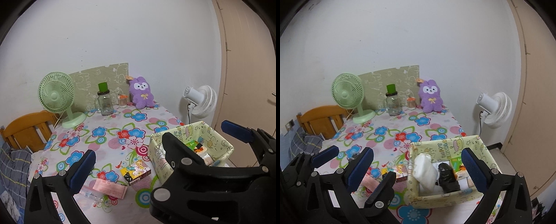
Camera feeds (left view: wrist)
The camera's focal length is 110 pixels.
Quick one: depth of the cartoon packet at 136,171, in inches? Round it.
Somewhere near 10 in.
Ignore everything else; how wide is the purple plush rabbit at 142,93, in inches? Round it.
Around 5 in, I'd say.
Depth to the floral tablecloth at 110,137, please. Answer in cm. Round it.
I'd estimate 43 cm.
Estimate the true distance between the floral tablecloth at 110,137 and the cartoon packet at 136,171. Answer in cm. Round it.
I get 21 cm.
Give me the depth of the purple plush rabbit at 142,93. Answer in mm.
Depth: 626 mm.
